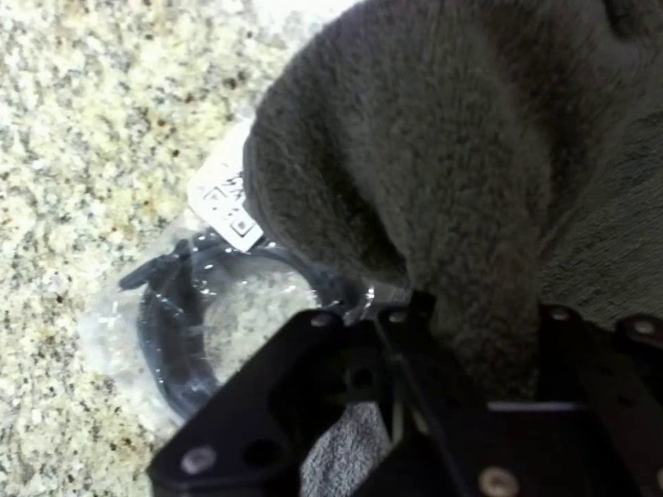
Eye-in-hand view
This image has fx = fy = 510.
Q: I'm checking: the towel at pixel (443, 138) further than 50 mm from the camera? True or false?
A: true
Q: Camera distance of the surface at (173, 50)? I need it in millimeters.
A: about 306 mm
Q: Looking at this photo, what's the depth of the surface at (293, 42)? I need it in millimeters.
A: about 286 mm
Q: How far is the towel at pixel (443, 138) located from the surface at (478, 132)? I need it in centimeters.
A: about 0.9 cm
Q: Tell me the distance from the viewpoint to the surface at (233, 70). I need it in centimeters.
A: about 29.7 cm
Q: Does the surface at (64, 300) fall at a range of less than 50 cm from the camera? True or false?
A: true
